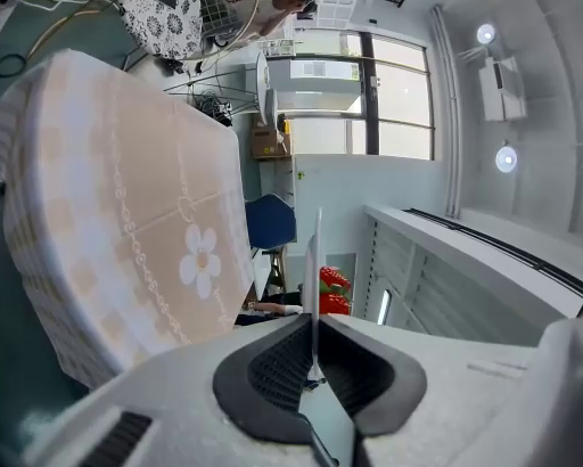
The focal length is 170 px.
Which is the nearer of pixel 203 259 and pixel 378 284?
pixel 203 259

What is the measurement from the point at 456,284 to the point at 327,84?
344.0 cm

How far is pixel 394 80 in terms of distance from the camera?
2.90 metres

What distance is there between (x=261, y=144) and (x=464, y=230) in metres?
3.75

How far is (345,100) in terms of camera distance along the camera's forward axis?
2526 millimetres

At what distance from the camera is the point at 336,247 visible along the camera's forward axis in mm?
4019

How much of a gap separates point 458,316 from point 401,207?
2878 millimetres

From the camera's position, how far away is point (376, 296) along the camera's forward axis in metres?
3.69

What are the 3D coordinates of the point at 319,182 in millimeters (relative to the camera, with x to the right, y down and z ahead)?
(587, -1097, 3569)

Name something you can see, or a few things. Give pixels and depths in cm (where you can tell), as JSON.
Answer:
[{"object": "strawberries", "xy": [335, 292], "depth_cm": 13.0}, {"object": "plate", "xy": [315, 267]}]

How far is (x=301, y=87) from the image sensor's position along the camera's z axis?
2.28m

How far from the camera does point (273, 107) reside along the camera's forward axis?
103.5 centimetres

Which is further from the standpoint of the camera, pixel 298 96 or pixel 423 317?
pixel 298 96

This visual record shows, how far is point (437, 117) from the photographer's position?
2960 mm

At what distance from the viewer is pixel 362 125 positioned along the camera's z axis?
3.39 m

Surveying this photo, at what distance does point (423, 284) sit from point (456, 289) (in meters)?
0.64

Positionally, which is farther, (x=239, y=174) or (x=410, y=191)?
(x=410, y=191)

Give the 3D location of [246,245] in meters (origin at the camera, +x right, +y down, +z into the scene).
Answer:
(-0.187, 0.049, 0.710)
